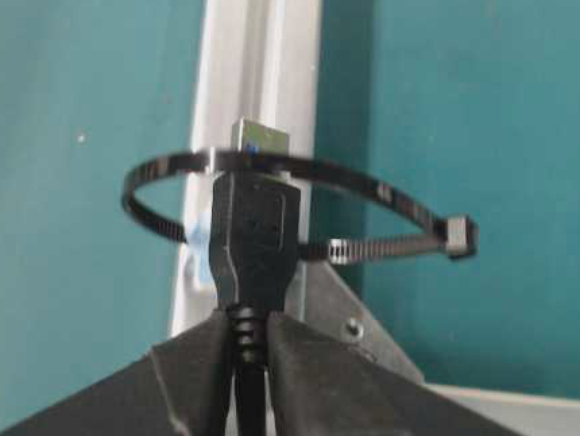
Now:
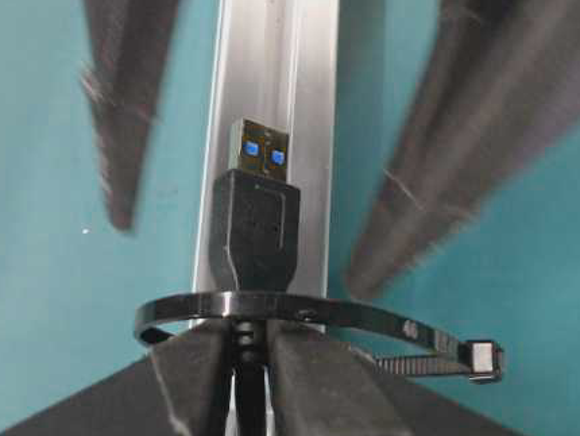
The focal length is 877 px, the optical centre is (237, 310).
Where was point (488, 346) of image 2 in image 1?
[462, 220]
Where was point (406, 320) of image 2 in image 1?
[379, 187]
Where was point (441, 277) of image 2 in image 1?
[430, 184]
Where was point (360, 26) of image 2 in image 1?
out of view
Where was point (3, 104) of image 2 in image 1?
out of view
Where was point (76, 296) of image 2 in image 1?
[72, 205]
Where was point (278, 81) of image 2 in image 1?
out of view
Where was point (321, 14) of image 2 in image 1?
out of view
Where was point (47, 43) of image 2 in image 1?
out of view
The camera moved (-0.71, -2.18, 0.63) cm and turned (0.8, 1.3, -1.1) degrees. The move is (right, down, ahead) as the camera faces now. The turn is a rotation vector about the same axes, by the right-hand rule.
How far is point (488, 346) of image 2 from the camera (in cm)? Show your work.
Match in image 1: (462, 220)
Lens distortion: small
With the camera's turn undone = (462, 220) rotated by (-0.8, -1.3, 1.1) degrees = (442, 237)
Shift in y = 237 − 346 = -109 px
Pixels from centre = 237 − 310 = -73 px
Depth = (focal length × move down − pixels from centre × move ahead) / shift = (877 × (-2.18) − (-73) × 0.63) / (-109) = (-1911.86 − (-45.99)) / (-109) = -1865.87 / (-109) = 17.1 cm
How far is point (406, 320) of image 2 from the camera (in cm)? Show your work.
Match in image 1: (379, 187)
Lens distortion: small
With the camera's turn undone = (379, 187) rotated by (-0.8, -1.3, 1.1) degrees = (361, 202)
Shift in y = 202 − 320 = -118 px
Pixels from centre = 202 − 310 = -108 px
Depth = (focal length × move down − pixels from centre × move ahead) / shift = (877 × (-2.18) − (-108) × 0.63) / (-118) = (-1911.86 − (-68.04)) / (-118) = -1843.82 / (-118) = 15.6 cm
